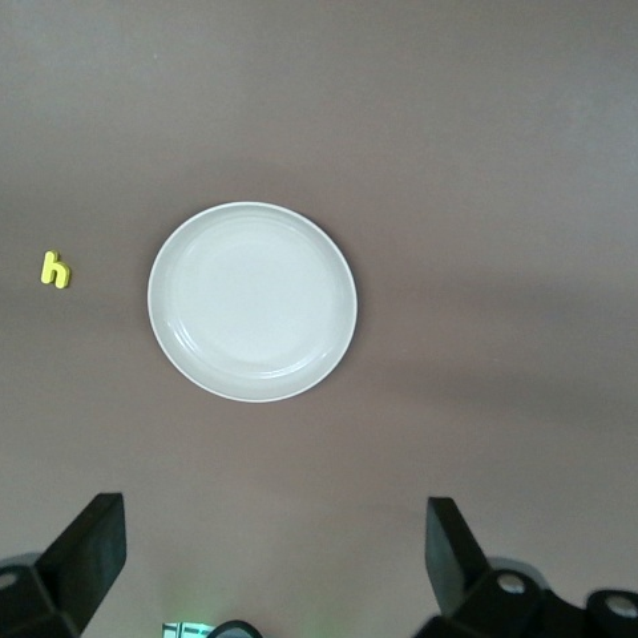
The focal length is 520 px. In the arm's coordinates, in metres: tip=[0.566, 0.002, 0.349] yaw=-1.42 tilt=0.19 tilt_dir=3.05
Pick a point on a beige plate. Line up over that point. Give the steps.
Beige plate: pixel (251, 302)
Going straight down, the gripper lands at: (315, 277)
Gap right in the image: about -0.063 m
Gap up in the image: about -0.027 m
Image right, in the arm's axes = (cos(yaw), sin(yaw)) = (cos(-1.42), sin(-1.42)) = (0.150, -0.989)
Image up, in the arm's axes = (-sin(yaw), cos(yaw)) = (0.989, 0.150)
Move = gap right * image right + gap up * image up = -0.063 * (0.150, -0.989) + (-0.027) * (0.989, 0.150) = (-0.036, 0.058) m
Target = tip + move = (0.566, 0.002) + (-0.036, 0.058) = (0.530, 0.060) m
Distance to move = sqrt((-0.036)^2 + 0.058^2) = 0.068 m
Lined up before the move (within 0.02 m)? 0.068 >= 0.02, so no
